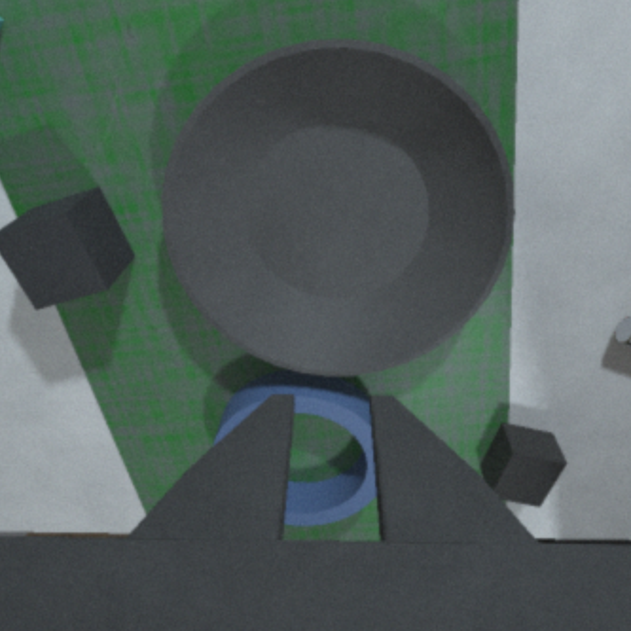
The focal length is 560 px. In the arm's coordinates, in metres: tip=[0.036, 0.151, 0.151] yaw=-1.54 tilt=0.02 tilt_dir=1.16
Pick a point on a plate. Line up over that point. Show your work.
Plate: pixel (338, 207)
Going straight down, the gripper lands at: (338, 212)
Gap right in the image ≈ -0.001 m
Gap up in the image ≈ 0.003 m
Image right, in the arm's axes = (cos(yaw), sin(yaw)) = (cos(-1.54), sin(-1.54)) = (0.031, -1.000)
Image up, in the arm's axes = (-sin(yaw), cos(yaw)) = (1.000, 0.031)
Move = gap right × image right + gap up × image up = -0.001 × (0.031, -1.000) + 0.003 × (1.000, 0.031) = (0.003, 0.001) m
Goal = tip + move = (0.036, 0.151) + (0.003, 0.001) = (0.039, 0.152) m
Length of the move = √(0.003² + 0.001²) = 0.003 m
Already lined up (within 0.02 m)? 0.003 < 0.02, so yes
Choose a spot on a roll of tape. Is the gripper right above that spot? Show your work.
Roll of tape: pixel (330, 404)
Going straight down, the gripper lands at: (338, 212)
Gap right in the image ≈ -0.004 m
Gap up in the image ≈ -0.096 m
Image right, in the arm's axes = (cos(yaw), sin(yaw)) = (cos(-1.54), sin(-1.54)) = (0.031, -1.000)
Image up, in the arm's axes = (-sin(yaw), cos(yaw)) = (1.000, 0.031)
Move = gap right × image right + gap up × image up = -0.004 × (0.031, -1.000) + (-0.096) × (1.000, 0.031) = (-0.096, 0.001) m
Goal = tip + move = (0.036, 0.151) + (-0.096, 0.001) = (-0.060, 0.152) m
Length of the move = √((-0.096)² + 0.001²) = 0.096 m
Lined up (within 0.02 m)? 0.096 ≥ 0.02, so no
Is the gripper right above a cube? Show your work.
Cube: pixel (65, 249)
Going straight down, the gripper lands at: (338, 212)
Gap right in the image ≈ -0.115 m
Gap up in the image ≈ -0.005 m
Image right, in the arm's axes = (cos(yaw), sin(yaw)) = (cos(-1.54), sin(-1.54)) = (0.031, -1.000)
Image up, in the arm's axes = (-sin(yaw), cos(yaw)) = (1.000, 0.031)
Move = gap right × image right + gap up × image up = -0.115 × (0.031, -1.000) + (-0.005) × (1.000, 0.031) = (-0.009, 0.115) m
Goal = tip + move = (0.036, 0.151) + (-0.009, 0.115) = (0.027, 0.266) m
Length of the move = √((-0.009)² + 0.115²) = 0.115 m
Lined up (within 0.02 m)? 0.115 ≥ 0.02, so no
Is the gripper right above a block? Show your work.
Block: pixel (523, 465)
Going straight down, the gripper lands at: (338, 212)
Gap right in the image ≈ 0.101 m
Gap up in the image ≈ -0.134 m
Image right, in the arm's axes = (cos(yaw), sin(yaw)) = (cos(-1.54), sin(-1.54)) = (0.031, -1.000)
Image up, in the arm's axes = (-sin(yaw), cos(yaw)) = (1.000, 0.031)
Move = gap right × image right + gap up × image up = 0.101 × (0.031, -1.000) + (-0.134) × (1.000, 0.031) = (-0.131, -0.105) m
Goal = tip + move = (0.036, 0.151) + (-0.131, -0.105) = (-0.095, 0.046) m
Length of the move = √((-0.131)² + (-0.105)²) = 0.168 m
Lined up (within 0.02 m)? 0.168 ≥ 0.02, so no
